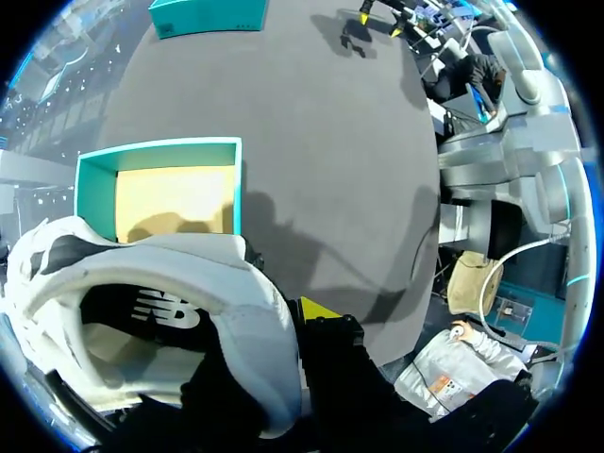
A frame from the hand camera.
| pixel (415,285) depth (from camera) (millimetres) | 531 |
| estimated depth of pixel (305,181) (millimetres) | 412 |
| pixel (305,181) distance from pixel (261,211) (millimetres) | 110 |
| pixel (330,137) camera distance (millimetres) | 419 |
| more remote of pixel (187,227) and pixel (404,71) | pixel (404,71) |
| spatial distance pixel (195,185) to pixel (330,137) (millimetres) | 309 |
| pixel (261,211) depth estimate (millimetres) | 393 |
| measured depth of pixel (195,185) (millimetres) | 349 |
